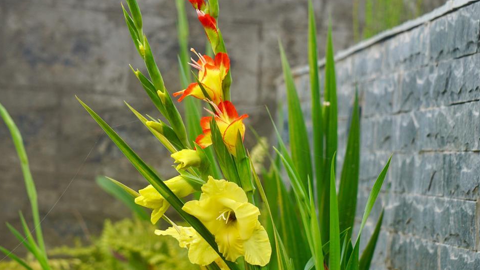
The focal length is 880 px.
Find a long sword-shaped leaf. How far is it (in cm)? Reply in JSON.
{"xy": [328, 126], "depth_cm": 141.9}
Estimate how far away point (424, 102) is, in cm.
145.8
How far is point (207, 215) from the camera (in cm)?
102.3
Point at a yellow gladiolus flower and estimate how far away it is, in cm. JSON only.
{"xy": [231, 221], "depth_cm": 104.1}
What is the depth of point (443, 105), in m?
1.388
